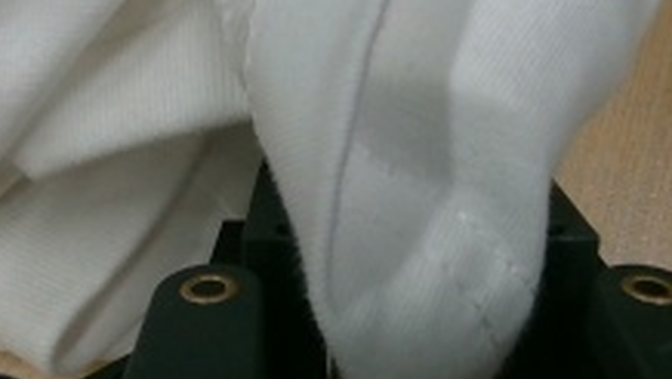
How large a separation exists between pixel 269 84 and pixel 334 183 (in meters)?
0.02

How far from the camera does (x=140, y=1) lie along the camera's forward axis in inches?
3.75

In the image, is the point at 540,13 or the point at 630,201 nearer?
the point at 540,13

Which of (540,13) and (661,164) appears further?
(661,164)

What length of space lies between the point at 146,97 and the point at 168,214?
19 millimetres

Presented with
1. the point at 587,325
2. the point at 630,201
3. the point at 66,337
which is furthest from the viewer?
the point at 630,201

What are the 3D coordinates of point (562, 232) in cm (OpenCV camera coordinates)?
(2.7, 0.5, 8.1)

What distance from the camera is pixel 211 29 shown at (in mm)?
95

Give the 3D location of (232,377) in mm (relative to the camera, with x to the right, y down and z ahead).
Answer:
(-9, 17, 61)

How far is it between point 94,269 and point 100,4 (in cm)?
3.7

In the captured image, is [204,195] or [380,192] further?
[204,195]

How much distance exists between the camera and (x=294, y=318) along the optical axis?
7.9 cm

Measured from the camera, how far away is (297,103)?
0.08m

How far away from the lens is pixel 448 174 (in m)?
0.08

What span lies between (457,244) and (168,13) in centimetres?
5.3

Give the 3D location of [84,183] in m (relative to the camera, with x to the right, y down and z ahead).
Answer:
(-0.037, -0.001, 0.100)

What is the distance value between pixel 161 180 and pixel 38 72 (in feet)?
0.07

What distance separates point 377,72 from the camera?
0.258ft

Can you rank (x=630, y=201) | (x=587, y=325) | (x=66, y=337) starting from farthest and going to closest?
(x=630, y=201)
(x=66, y=337)
(x=587, y=325)

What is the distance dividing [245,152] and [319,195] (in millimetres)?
34

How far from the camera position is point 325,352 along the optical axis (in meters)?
0.08

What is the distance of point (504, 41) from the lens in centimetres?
7.9

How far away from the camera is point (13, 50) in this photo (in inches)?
3.53
